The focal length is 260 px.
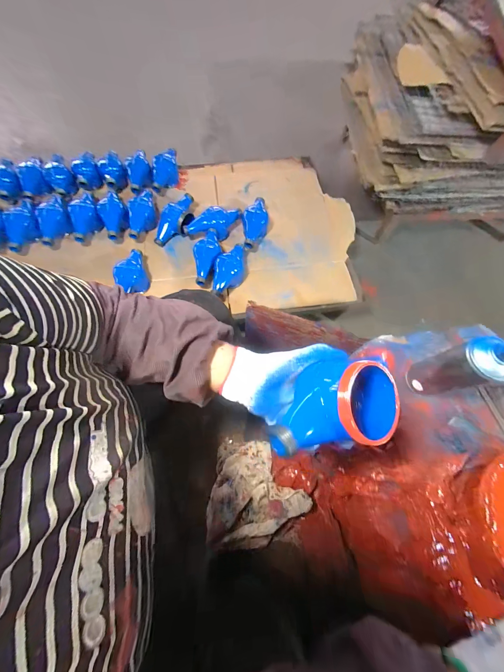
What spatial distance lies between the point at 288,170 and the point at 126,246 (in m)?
0.638

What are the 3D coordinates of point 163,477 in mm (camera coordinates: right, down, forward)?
(-244, 389, 705)

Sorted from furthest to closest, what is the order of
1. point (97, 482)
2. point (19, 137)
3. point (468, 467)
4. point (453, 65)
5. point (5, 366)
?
1. point (19, 137)
2. point (453, 65)
3. point (468, 467)
4. point (97, 482)
5. point (5, 366)

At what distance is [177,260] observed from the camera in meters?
0.816

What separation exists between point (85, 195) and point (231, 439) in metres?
0.897

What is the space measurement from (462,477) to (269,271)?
2.105 ft

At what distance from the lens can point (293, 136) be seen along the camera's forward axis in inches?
59.42

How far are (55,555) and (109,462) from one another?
6.6 centimetres

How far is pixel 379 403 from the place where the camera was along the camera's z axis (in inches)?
10.48

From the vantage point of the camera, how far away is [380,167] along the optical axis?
81.3cm

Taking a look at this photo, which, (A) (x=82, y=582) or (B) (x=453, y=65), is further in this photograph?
(B) (x=453, y=65)

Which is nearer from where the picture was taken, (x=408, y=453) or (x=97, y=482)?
(x=97, y=482)

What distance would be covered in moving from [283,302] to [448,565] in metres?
0.601

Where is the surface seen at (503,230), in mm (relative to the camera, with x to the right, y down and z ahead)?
(981, -413, 1000)

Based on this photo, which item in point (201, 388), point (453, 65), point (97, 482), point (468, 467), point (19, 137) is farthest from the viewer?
point (19, 137)

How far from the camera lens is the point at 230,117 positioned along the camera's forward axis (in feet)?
4.907

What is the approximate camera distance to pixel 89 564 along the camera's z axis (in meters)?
0.193

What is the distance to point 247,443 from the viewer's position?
2.273ft

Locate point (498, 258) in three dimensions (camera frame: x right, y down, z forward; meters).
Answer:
(0.992, -0.310, 1.028)

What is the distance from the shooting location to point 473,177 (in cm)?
77.5

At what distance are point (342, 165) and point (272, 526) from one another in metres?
1.636

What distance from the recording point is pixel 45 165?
2.763ft

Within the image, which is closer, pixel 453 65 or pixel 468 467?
pixel 468 467
